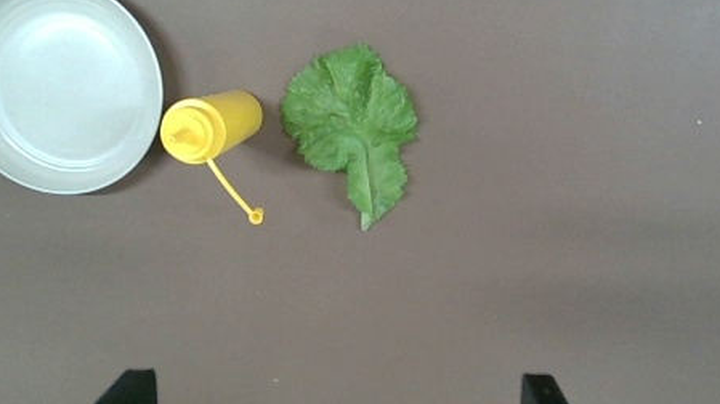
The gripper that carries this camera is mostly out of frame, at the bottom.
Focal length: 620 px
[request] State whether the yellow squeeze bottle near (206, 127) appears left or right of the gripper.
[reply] Left
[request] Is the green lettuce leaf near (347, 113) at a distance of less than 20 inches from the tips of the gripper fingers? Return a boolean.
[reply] True
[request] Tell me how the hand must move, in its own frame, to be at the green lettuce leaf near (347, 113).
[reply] Left by 0.8 inches; up by 2.3 inches; forward by 16.3 inches
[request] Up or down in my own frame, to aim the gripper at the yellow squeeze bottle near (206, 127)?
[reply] Up
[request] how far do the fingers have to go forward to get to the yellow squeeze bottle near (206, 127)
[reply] 11.0 inches
